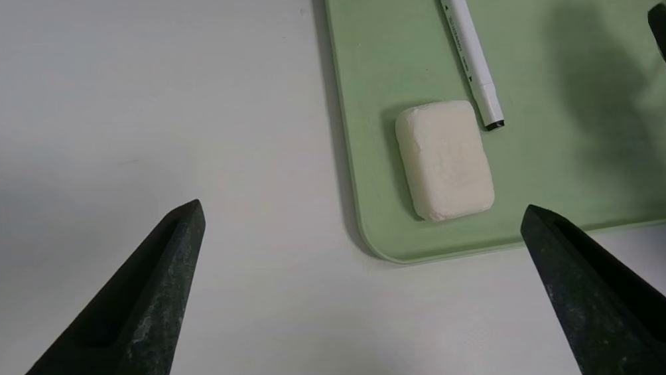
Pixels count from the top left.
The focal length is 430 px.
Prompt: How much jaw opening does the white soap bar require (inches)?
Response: approximately 2.4 in

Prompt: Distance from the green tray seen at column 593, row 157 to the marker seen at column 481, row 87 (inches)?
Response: approximately 5.3 in

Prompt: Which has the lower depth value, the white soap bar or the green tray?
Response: the white soap bar

